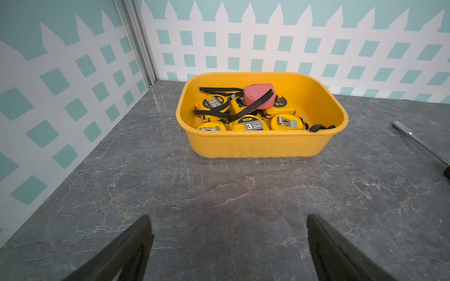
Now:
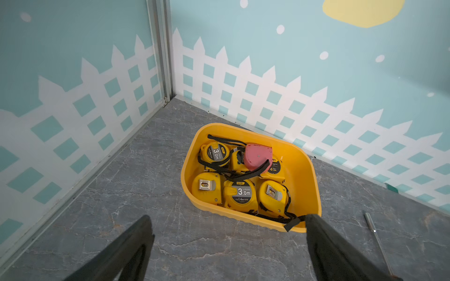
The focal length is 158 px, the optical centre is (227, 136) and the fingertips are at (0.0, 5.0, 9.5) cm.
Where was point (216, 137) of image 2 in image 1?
[209, 89]
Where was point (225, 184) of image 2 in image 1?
[231, 125]
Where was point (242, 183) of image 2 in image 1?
[249, 119]
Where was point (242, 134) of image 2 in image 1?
[236, 78]
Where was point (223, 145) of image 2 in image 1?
[219, 96]
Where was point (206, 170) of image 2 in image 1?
[206, 120]
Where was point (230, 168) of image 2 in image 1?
[232, 113]
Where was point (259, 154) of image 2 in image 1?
[260, 90]
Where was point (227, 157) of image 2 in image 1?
[226, 102]
